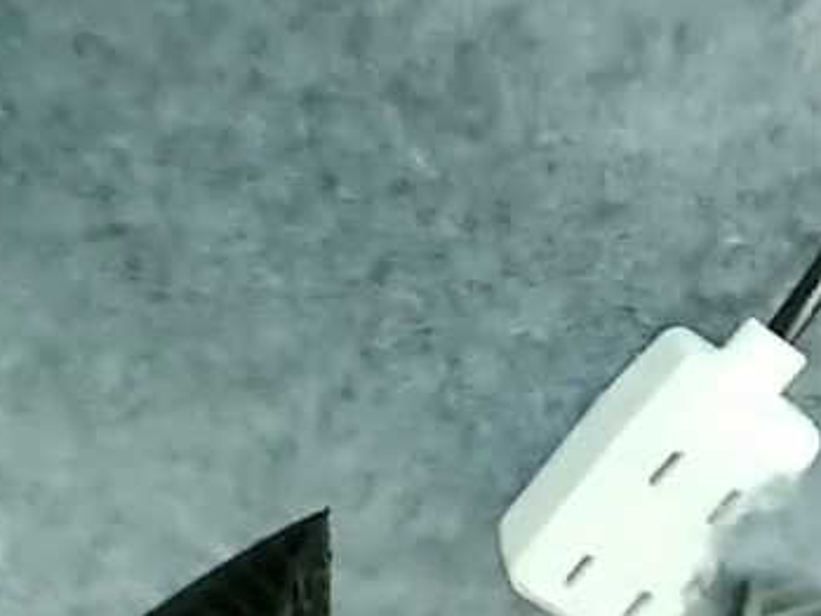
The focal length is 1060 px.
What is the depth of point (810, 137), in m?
0.164
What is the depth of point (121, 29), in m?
0.161
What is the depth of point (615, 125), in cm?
16.4
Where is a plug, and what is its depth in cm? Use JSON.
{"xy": [695, 433], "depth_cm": 16.2}
